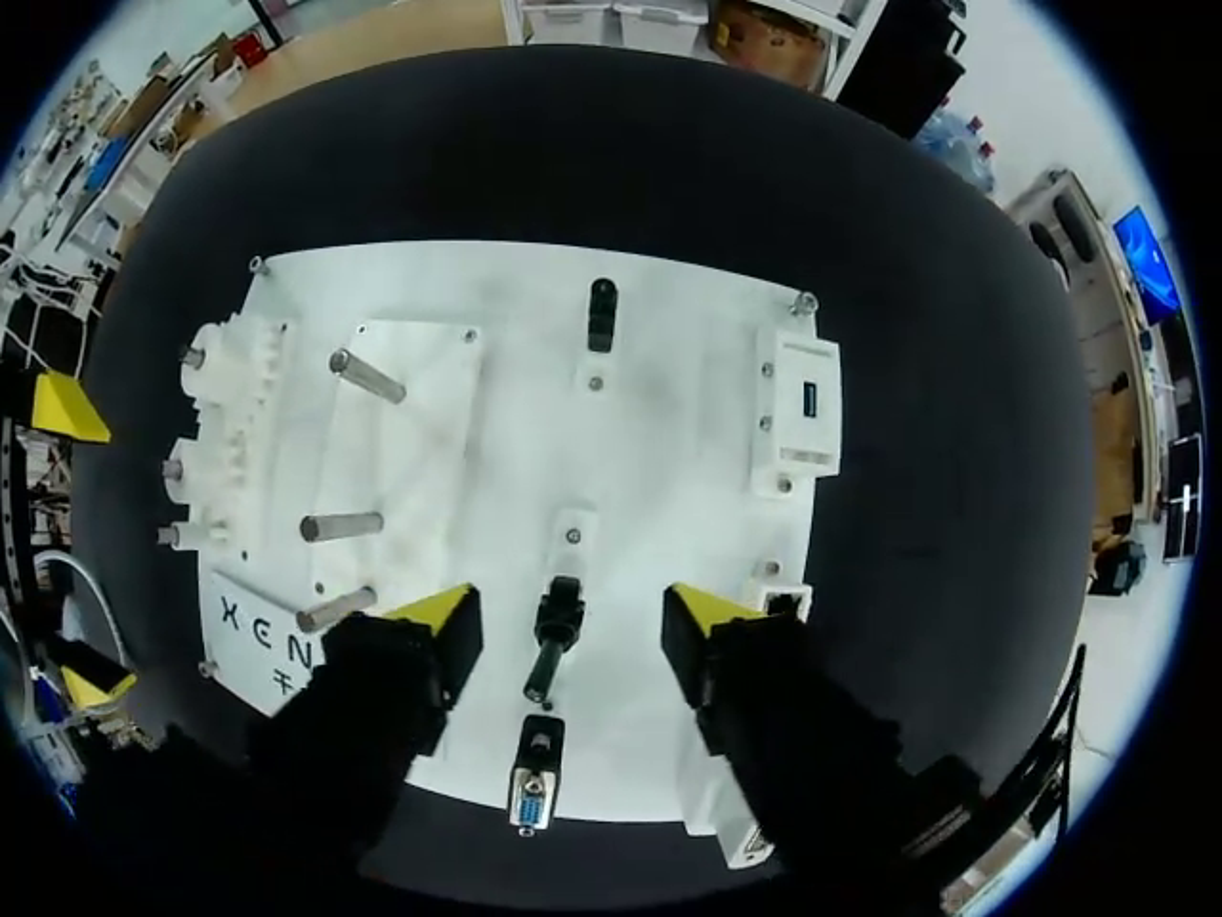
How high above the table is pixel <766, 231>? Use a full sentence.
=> Pixel <766, 231> is 0.0 in above the table.
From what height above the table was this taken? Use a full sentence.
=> The lens's height over the table is 5.9 in.
